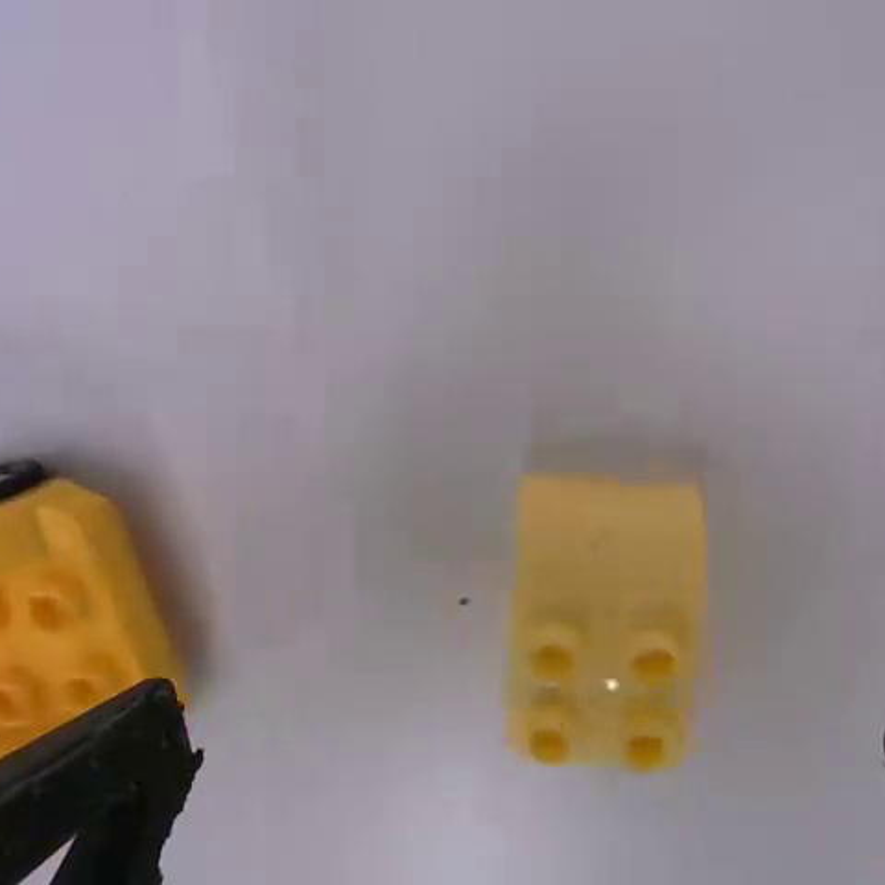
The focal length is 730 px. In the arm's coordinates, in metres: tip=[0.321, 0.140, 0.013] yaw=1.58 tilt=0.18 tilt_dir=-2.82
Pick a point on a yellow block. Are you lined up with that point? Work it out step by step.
Yellow block: pixel (611, 581)
Spot straight below the gripper: (547, 621)
Offset right in the image: about 0.011 m
Offset up in the image: about 0.006 m
Image right, in the arm's axes = (cos(yaw), sin(yaw)) = (cos(1.58), sin(1.58)) = (-0.009, 1.000)
Image up, in the arm's axes = (-sin(yaw), cos(yaw)) = (-1.000, -0.009)
Move = offset right * image right + offset up * image up = 0.011 * (-0.009, 1.000) + 0.006 * (-1.000, -0.009) = (-0.006, 0.011) m
New position = tip + move = (0.321, 0.140) + (-0.006, 0.011) = (0.315, 0.151) m
Distance to move = sqrt((-0.006)^2 + 0.011^2) = 0.013 m
Lined up (within 0.02 m)? 0.013 < 0.02, so yes
